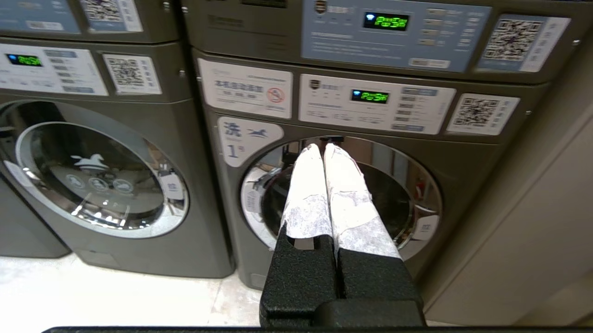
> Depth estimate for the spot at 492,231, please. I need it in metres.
Relative to the camera, the spot at 492,231 sits at a depth of 0.78 m.
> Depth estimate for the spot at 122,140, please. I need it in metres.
The spot at 122,140 appears at a camera distance of 0.77 m.
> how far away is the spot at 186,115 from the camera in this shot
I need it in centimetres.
The spot at 186,115 is at a depth of 72 cm.
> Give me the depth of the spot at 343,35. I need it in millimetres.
The camera is separated from the spot at 343,35 by 494 mm.
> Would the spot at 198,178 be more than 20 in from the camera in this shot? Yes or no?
yes
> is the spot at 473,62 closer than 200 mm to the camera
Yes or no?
no
